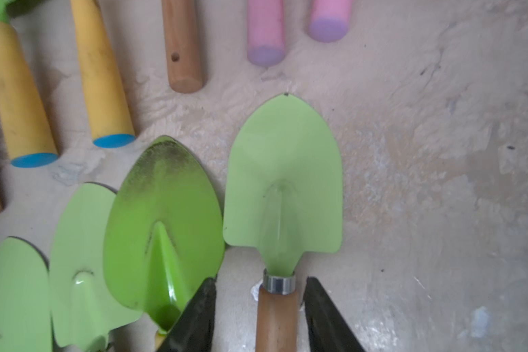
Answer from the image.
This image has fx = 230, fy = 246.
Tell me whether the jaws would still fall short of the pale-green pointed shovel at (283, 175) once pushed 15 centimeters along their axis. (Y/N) N.
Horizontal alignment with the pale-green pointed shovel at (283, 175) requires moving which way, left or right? right
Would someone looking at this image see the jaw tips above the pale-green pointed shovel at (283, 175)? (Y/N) N.
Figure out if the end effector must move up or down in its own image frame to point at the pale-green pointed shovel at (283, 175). up
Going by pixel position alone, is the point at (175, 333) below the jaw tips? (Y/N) Y.
